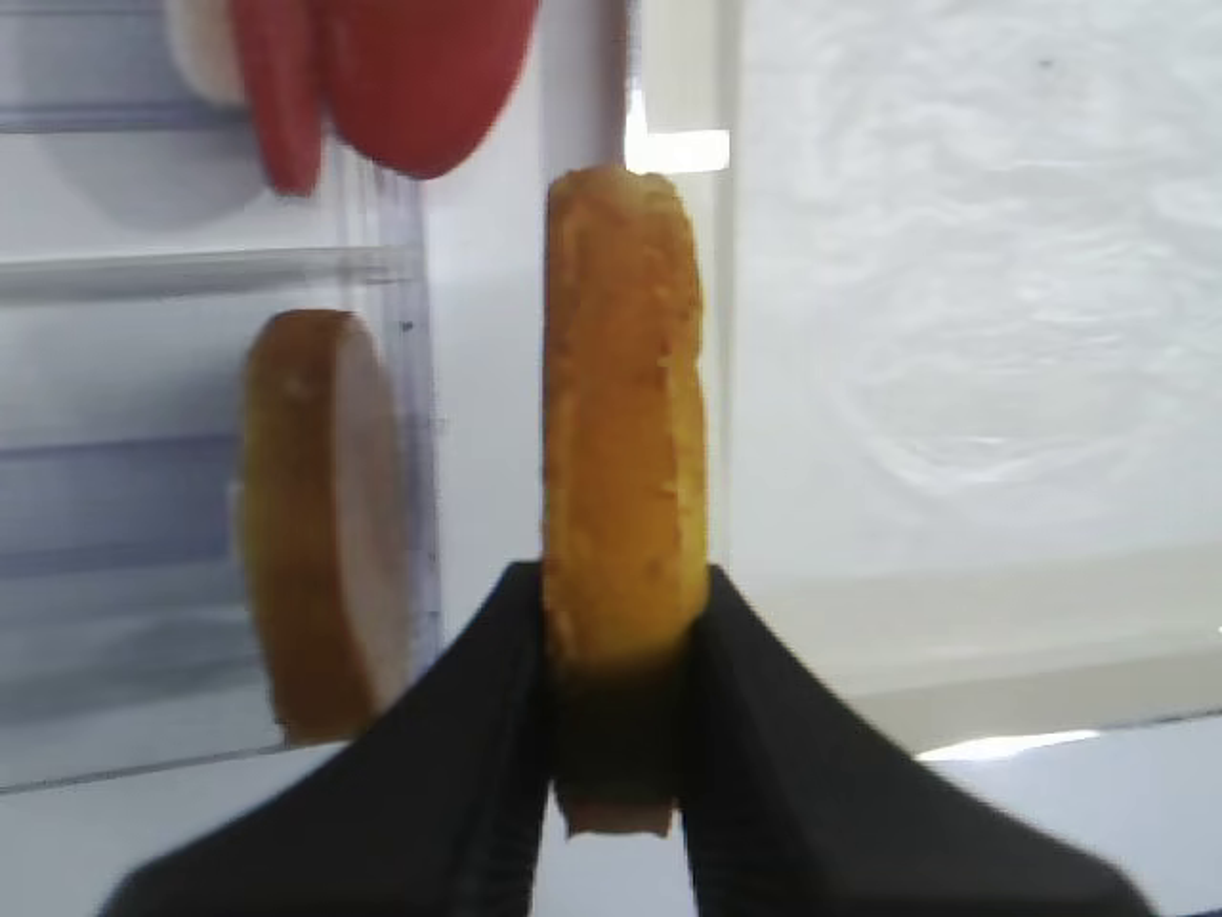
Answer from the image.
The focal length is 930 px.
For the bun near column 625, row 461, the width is 0.017 m.
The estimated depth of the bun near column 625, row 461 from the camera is 0.099 m.
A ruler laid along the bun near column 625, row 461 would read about 0.080 m.
